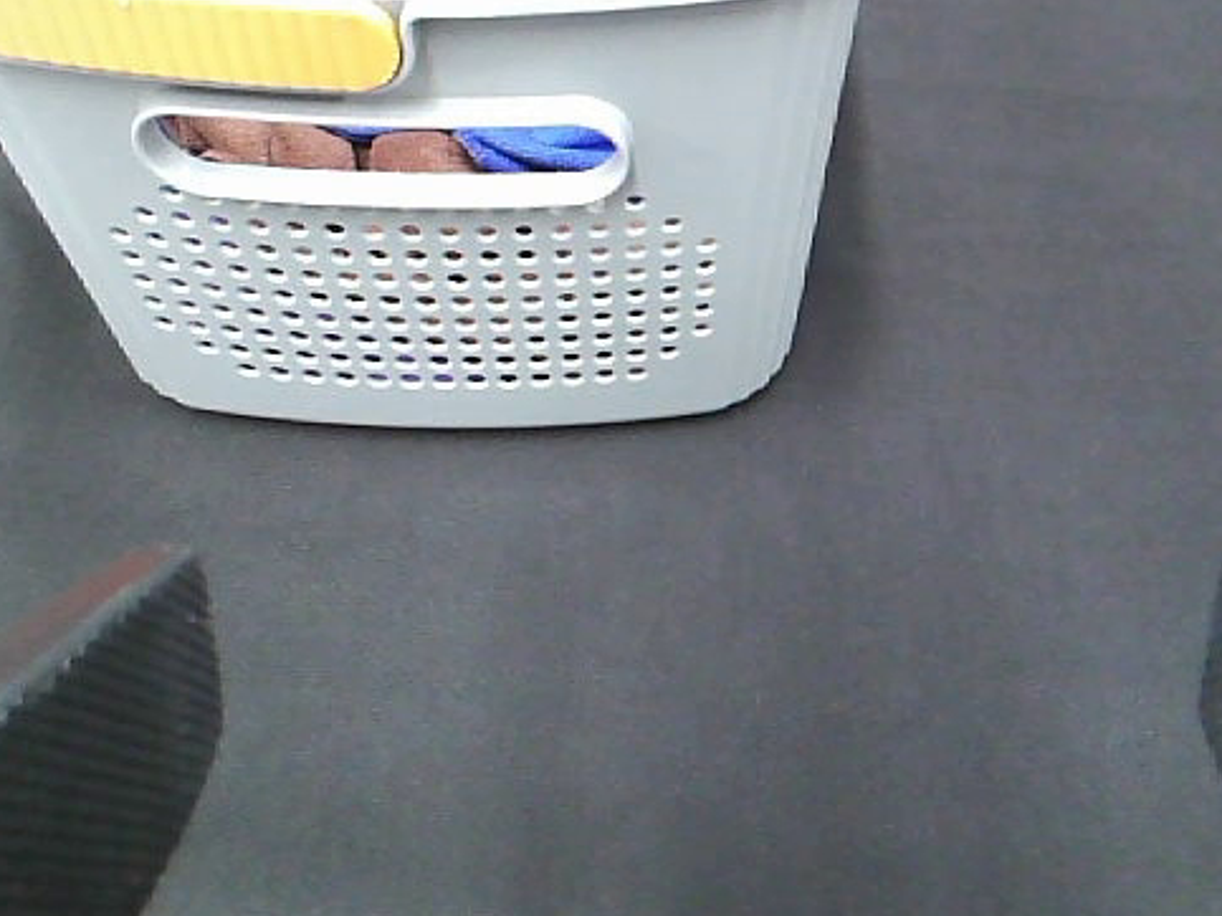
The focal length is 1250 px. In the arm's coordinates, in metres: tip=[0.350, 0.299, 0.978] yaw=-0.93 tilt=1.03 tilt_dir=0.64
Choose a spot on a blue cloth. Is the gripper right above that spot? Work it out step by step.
Blue cloth: pixel (535, 148)
Where the gripper would land: below the image
Gap right in the image ≈ -0.052 m
Gap up in the image ≈ 0.242 m
Image right, in the arm's axes = (cos(yaw), sin(yaw)) = (cos(-0.93), sin(-0.93)) = (0.598, -0.802)
Image up, in the arm's axes = (-sin(yaw), cos(yaw)) = (0.802, 0.598)
Move = gap right · image right + gap up · image up = -0.052 · (0.598, -0.802) + 0.242 · (0.802, 0.598) = (0.163, 0.186) m
Target = tip + move = (0.350, 0.299) + (0.163, 0.186) = (0.513, 0.485) m
Distance to move = √(0.163² + 0.186²) = 0.247 m
Lined up (within 0.02 m)? 0.247 ≥ 0.02, so no
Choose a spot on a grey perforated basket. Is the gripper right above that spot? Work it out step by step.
Grey perforated basket: pixel (487, 259)
Where the gripper would land: below the image
Gap right in the image ≈ -0.058 m
Gap up in the image ≈ 0.174 m
Image right, in the arm's axes = (cos(yaw), sin(yaw)) = (cos(-0.93), sin(-0.93)) = (0.598, -0.802)
Image up, in the arm's axes = (-sin(yaw), cos(yaw)) = (0.802, 0.598)
Move = gap right · image right + gap up · image up = -0.058 · (0.598, -0.802) + 0.174 · (0.802, 0.598) = (0.105, 0.151) m
Target = tip + move = (0.350, 0.299) + (0.105, 0.151) = (0.455, 0.450) m
Distance to move = √(0.105² + 0.151²) = 0.184 m
Lined up (within 0.02 m)? 0.184 ≥ 0.02, so no
